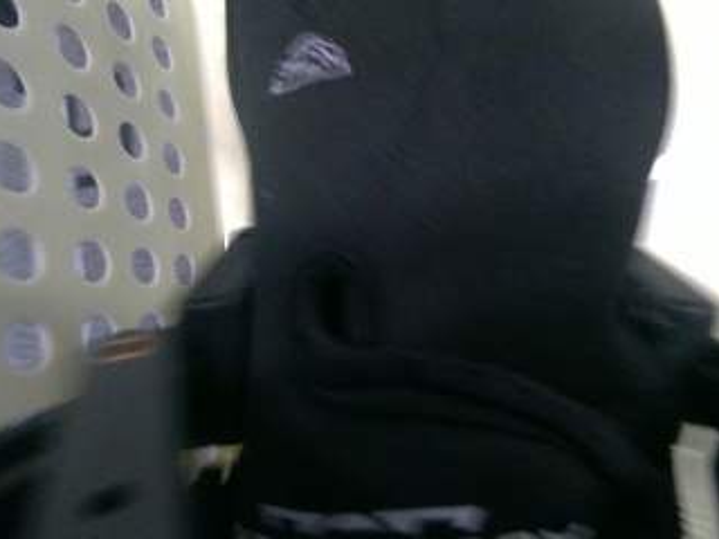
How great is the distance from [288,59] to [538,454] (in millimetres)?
74

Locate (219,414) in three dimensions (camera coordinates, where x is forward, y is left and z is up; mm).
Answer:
(81, 23, -24)

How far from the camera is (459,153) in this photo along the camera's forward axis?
76 millimetres

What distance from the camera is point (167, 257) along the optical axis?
124 mm

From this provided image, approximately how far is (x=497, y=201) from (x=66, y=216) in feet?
0.27

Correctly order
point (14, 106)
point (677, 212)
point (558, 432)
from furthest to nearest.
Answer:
point (677, 212), point (14, 106), point (558, 432)

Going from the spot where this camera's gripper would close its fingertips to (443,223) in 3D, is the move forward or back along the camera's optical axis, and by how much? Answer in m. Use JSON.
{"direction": "back", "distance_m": 0.036}

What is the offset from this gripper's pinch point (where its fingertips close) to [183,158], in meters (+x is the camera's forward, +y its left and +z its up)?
(0.027, 0.066, 0.033)

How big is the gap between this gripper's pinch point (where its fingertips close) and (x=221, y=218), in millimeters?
71

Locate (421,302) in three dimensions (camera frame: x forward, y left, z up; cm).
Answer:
(7.4, -1.0, -0.5)

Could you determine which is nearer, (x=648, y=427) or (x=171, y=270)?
(x=648, y=427)

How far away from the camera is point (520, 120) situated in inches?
2.98

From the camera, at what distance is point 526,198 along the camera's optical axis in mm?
74

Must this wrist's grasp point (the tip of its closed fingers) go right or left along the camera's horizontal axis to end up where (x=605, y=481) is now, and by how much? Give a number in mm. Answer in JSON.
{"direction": "right", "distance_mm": 18}

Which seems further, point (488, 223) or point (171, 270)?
point (171, 270)

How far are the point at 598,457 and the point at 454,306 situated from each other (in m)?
0.03

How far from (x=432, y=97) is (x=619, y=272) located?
0.134 ft

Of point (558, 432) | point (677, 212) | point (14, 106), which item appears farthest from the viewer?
point (677, 212)

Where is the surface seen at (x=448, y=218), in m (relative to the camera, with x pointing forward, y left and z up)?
(0.075, -0.014, 0.008)

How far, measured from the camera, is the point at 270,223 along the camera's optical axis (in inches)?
3.16

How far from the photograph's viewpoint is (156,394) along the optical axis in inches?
2.62

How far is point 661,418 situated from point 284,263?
0.06 metres

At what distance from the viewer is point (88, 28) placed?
0.11 metres

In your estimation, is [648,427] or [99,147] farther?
[99,147]

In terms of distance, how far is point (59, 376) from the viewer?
0.09m

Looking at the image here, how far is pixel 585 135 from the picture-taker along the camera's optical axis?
0.07m

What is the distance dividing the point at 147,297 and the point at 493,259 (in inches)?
3.17
